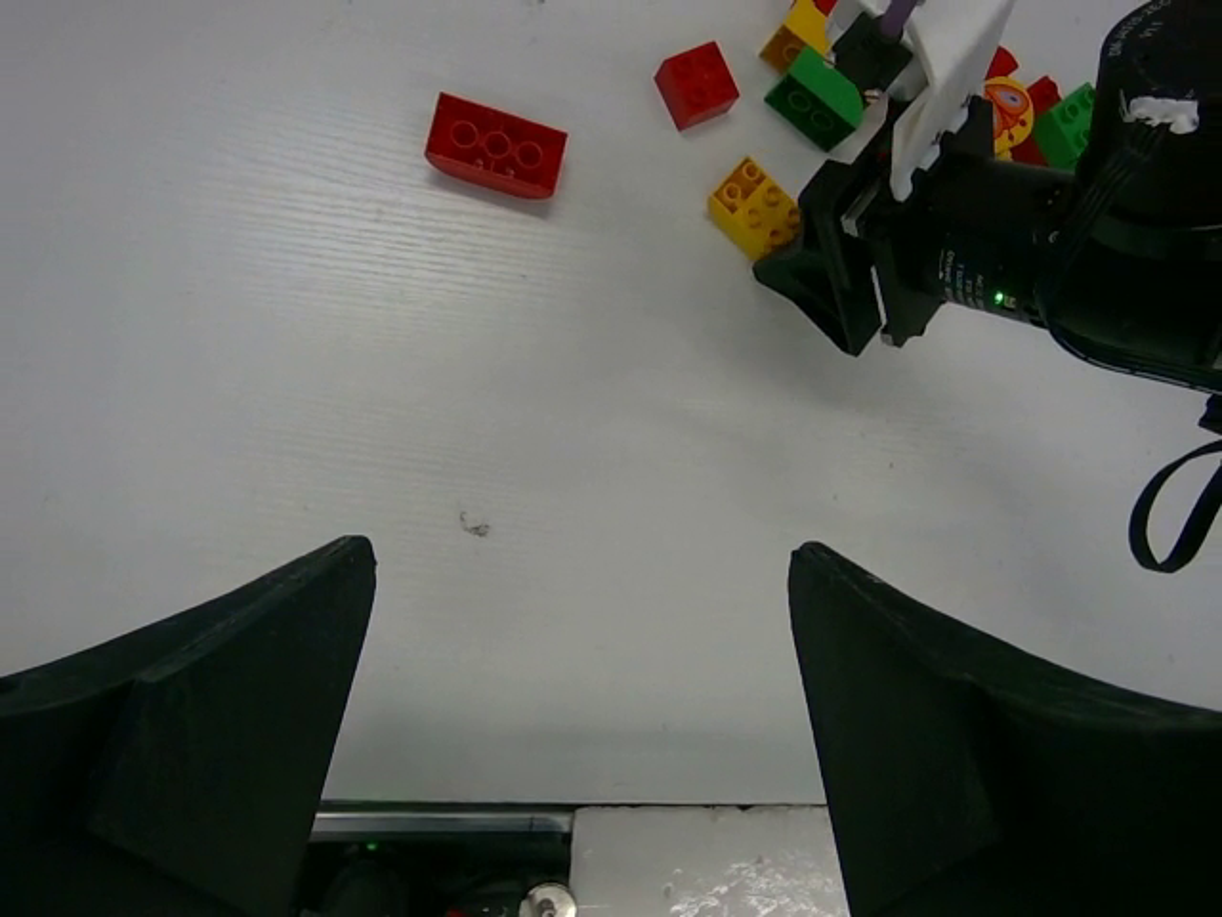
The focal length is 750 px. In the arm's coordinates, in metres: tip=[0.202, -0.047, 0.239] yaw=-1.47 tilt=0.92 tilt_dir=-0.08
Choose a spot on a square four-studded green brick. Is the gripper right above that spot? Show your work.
Square four-studded green brick: pixel (816, 96)
Spot straight below the gripper: (488, 511)
Error right in the image ~ 0.162 m
Error up in the image ~ 0.213 m
Image right, in the arm's axes = (cos(yaw), sin(yaw)) = (cos(-1.47), sin(-1.47)) = (0.101, -0.995)
Image up, in the arm's axes = (-sin(yaw), cos(yaw)) = (0.995, 0.101)
Move = error right * image right + error up * image up = 0.162 * (0.101, -0.995) + 0.213 * (0.995, 0.101) = (0.228, -0.140) m
Goal = tip + move = (0.202, -0.047) + (0.228, -0.140) = (0.430, -0.187) m
Length of the move = sqrt(0.228**2 + (-0.140)**2) = 0.268 m
Lined up (within 0.02 m)? 0.268 >= 0.02, so no
